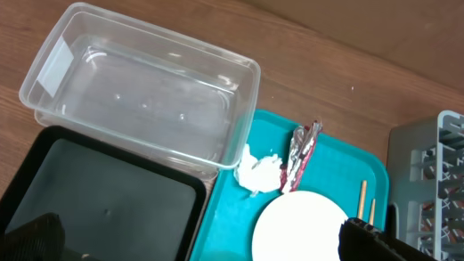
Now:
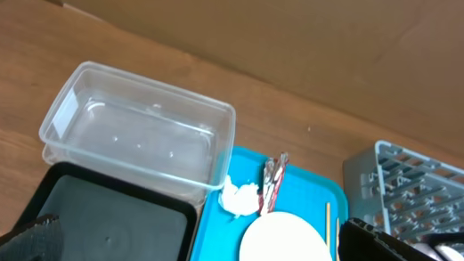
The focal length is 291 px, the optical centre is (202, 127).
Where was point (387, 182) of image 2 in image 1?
[446, 160]
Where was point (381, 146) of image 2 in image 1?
[446, 117]
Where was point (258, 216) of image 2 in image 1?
[279, 193]
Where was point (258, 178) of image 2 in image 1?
[283, 149]
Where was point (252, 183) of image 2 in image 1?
[275, 154]
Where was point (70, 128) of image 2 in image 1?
[66, 85]
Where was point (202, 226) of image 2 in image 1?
[212, 203]
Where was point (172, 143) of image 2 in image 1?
[184, 103]
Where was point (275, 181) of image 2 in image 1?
[303, 155]
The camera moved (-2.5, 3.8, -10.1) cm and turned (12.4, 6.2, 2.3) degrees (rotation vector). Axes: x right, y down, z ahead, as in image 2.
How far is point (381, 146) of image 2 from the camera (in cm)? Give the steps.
In image 1: (446, 117)
Lens distortion: small
Without the rotation = (446, 117) rotated by (-12.4, -6.2, -2.3) degrees = (400, 170)
Shift in y = 170 - 146 = 24 px
Pixels from centre = 170 - 127 = 43 px
Depth = (focal length * move down - pixels from centre * move ahead) / shift = (291 * 3.8 - 43 * (-10.1)) / 24 = (1105.8 - (-434.3)) / 24 = 1540.1 / 24 = 64.2 cm
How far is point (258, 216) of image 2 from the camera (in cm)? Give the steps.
In image 1: (279, 193)
Lens distortion: small
Without the rotation = (279, 193) rotated by (-12.4, -6.2, -2.3) degrees = (254, 259)
Shift in y = 259 - 216 = 43 px
Pixels from centre = 259 - 127 = 132 px
Depth = (focal length * move down - pixels from centre * move ahead) / shift = (291 * 3.8 - 132 * (-10.1)) / 43 = (1105.8 - (-1333.2)) / 43 = 2439 / 43 = 56.7 cm
